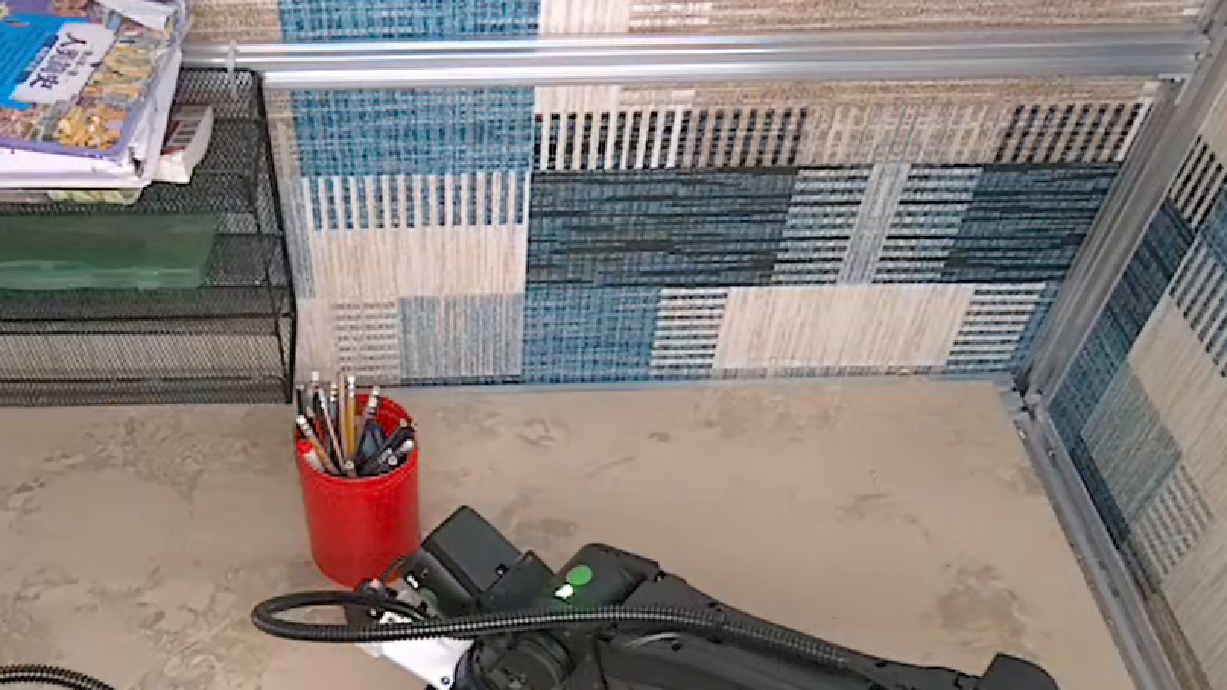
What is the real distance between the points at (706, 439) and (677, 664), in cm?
64.7
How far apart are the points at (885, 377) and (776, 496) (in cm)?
24.5
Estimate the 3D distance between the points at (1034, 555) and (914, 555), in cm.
11.5
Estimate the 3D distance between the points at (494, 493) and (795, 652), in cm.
60.4
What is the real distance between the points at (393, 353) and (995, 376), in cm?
66.2
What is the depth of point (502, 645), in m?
0.713
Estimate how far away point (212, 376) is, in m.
1.258
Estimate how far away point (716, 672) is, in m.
0.583
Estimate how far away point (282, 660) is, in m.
1.035
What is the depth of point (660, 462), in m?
1.173
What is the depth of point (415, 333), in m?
1.220
